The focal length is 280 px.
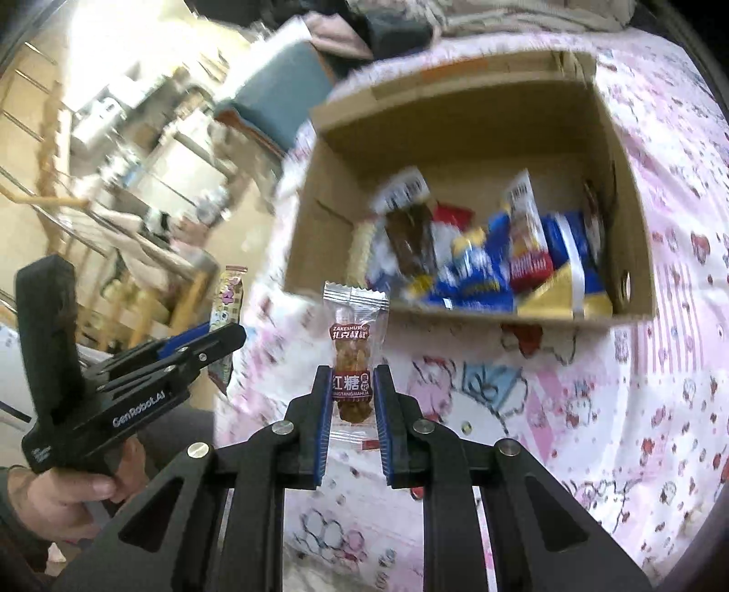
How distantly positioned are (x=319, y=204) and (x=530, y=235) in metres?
0.207

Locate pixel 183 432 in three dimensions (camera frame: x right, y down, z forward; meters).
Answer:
(-0.273, 0.208, 0.357)

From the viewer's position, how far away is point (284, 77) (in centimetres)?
52.3

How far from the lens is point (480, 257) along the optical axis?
0.172 m

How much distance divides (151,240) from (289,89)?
190.9cm

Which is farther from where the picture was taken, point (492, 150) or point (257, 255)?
point (257, 255)

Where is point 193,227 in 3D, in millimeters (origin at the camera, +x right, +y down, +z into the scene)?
(-1328, -634, 2008)

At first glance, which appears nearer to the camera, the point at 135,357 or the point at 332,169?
the point at 135,357

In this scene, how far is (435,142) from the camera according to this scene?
0.246m

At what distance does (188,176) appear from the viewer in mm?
2069

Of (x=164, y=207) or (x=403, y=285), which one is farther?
(x=164, y=207)

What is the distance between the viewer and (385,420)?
0.081 metres

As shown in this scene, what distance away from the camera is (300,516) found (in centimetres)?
22.9

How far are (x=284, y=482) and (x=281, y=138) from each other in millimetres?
649

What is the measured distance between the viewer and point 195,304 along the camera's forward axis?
142.3 centimetres

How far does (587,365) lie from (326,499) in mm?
263

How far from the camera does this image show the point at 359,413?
0.366 ft
